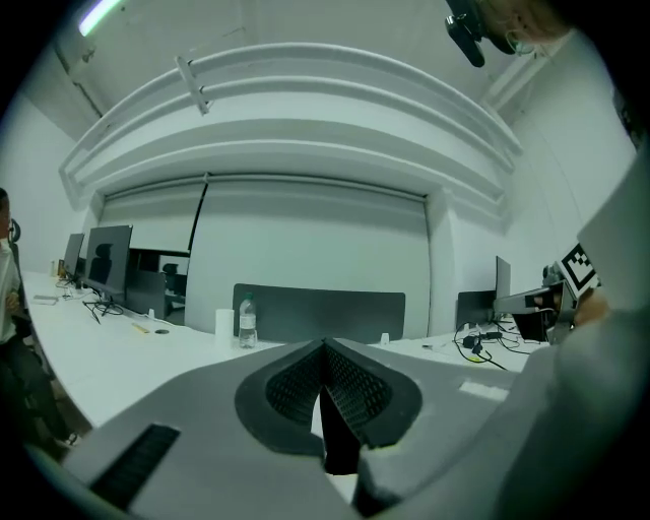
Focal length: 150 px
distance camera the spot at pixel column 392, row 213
It's about 1065 millimetres away.
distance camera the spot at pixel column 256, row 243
It's about 919 millimetres away.
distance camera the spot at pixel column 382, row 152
It's about 928 millimetres away.
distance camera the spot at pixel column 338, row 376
It's about 84 millimetres away.
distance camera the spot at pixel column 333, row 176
It's about 1011 millimetres away.
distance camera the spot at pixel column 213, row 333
It's about 801 millimetres away.
